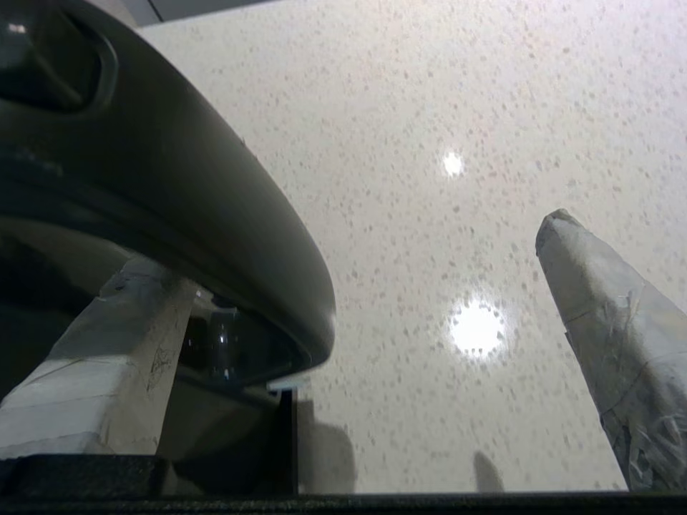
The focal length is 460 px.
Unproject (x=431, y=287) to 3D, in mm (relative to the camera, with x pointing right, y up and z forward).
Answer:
(53, -18, 278)

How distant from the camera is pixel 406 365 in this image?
0.859 ft

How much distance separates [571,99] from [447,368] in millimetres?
198

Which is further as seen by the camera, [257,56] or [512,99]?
[257,56]

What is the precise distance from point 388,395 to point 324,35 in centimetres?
30.1

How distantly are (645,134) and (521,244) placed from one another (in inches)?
4.20

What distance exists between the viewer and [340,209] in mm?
314

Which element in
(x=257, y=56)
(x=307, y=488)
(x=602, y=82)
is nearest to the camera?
(x=307, y=488)

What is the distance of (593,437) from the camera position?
0.230 metres

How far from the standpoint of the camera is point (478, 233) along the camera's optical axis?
286 mm

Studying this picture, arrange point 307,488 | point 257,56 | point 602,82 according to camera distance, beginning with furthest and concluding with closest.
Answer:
point 257,56
point 602,82
point 307,488

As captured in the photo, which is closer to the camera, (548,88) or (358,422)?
(358,422)

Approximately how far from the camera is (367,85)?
0.355 m

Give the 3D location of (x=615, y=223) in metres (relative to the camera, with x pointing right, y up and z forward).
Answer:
(0.157, 0.020, 0.271)

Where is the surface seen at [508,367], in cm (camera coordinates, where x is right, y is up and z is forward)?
(8.9, -5.9, 25.1)

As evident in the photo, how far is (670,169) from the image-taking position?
0.910 feet

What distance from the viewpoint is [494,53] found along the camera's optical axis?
339 millimetres

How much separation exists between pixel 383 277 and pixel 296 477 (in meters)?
0.123

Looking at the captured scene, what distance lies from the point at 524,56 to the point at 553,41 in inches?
0.94

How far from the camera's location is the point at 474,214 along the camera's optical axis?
0.958 feet

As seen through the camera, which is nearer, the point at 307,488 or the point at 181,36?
the point at 307,488

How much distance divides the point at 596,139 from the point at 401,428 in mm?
215

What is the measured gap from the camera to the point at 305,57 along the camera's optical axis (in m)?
0.386
